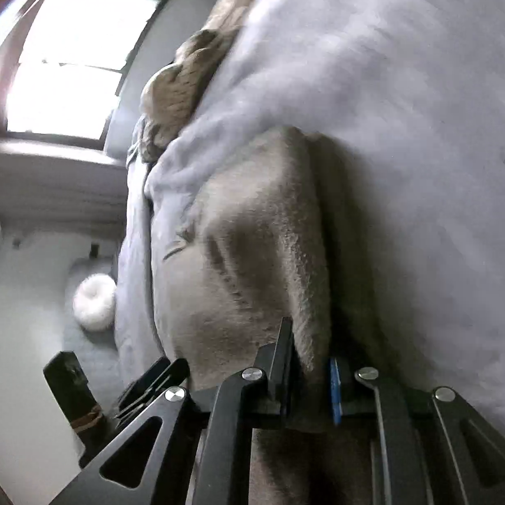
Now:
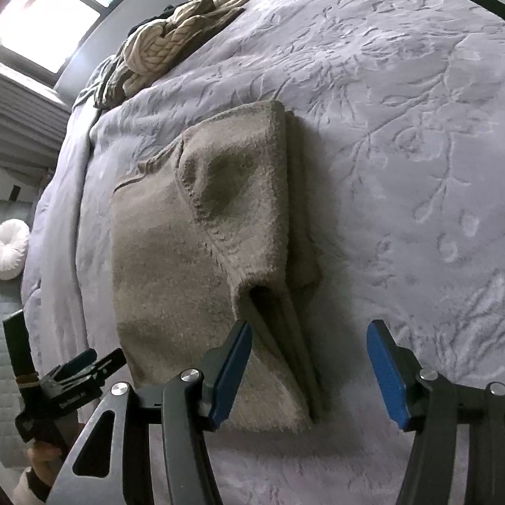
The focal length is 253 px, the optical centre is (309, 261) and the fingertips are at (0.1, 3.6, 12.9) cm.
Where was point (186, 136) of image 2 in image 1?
[204, 199]
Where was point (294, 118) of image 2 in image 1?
[322, 141]
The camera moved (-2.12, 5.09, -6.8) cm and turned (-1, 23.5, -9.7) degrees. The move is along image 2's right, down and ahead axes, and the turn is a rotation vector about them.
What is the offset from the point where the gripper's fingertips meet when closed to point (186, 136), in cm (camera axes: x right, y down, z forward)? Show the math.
Same point in image 1: (204, 199)
Lens distortion: too large to triangulate
Estimated depth ≈ 20.9 cm
Right of the camera ≈ -12.4 cm
Down from the camera ≈ -12.6 cm
From the fingertips = (right, down, depth) - fingertips = (-12.4, -12.6, 20.9) - (0.1, 3.6, 12.9) = (-12.5, -16.2, 8.0) cm
Would the fingertips close on that exact spot? no
